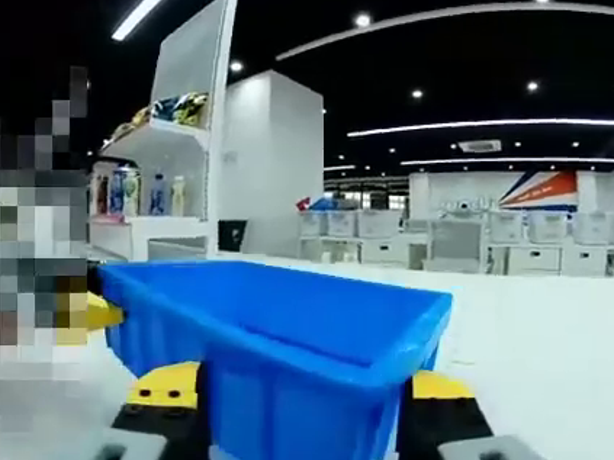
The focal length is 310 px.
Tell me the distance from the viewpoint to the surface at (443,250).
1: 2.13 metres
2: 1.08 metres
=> 1
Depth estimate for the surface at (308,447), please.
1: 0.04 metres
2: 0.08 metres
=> 2
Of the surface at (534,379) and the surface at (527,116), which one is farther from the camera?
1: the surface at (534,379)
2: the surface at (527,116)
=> 2
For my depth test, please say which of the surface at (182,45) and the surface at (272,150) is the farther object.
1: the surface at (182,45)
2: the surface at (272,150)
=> 2
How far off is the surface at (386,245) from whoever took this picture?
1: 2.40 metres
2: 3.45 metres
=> 1
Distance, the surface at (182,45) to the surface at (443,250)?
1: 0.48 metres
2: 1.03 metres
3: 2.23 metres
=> 3
